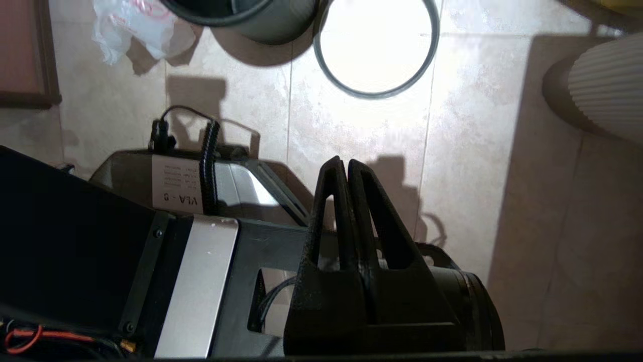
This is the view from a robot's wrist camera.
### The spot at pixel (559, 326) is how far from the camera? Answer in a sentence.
That's 736 mm.

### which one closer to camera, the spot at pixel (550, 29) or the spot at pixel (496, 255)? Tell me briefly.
Closer: the spot at pixel (550, 29)

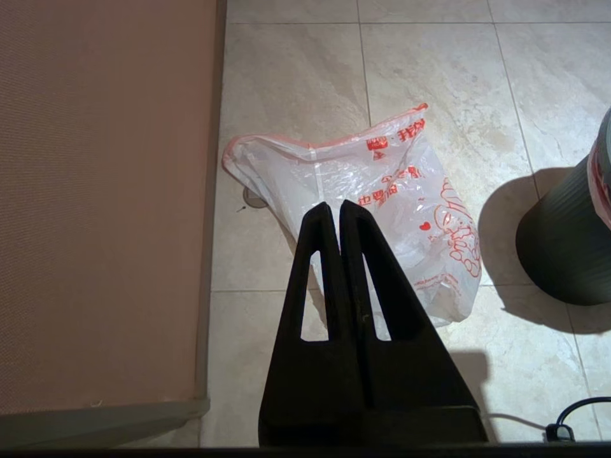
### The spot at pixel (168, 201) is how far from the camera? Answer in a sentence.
That's 493 mm.

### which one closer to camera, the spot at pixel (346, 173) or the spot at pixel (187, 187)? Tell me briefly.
Closer: the spot at pixel (187, 187)

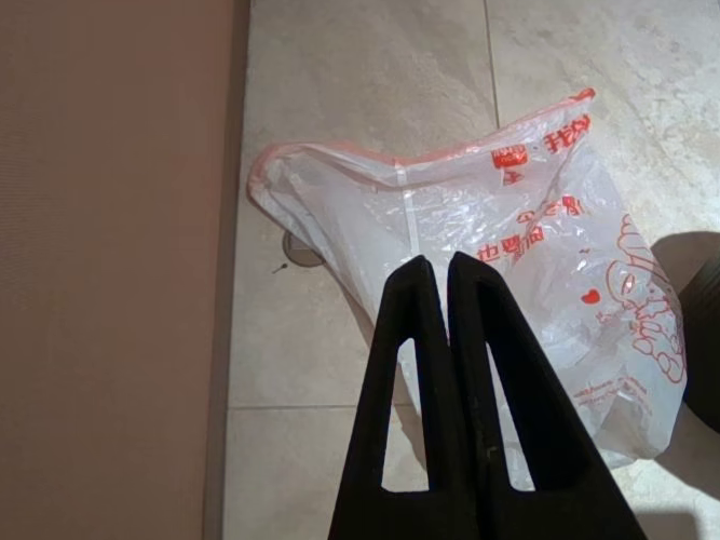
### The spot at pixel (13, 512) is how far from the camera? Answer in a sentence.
That's 300 mm.

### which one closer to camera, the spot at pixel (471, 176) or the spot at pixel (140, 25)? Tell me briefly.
Closer: the spot at pixel (140, 25)

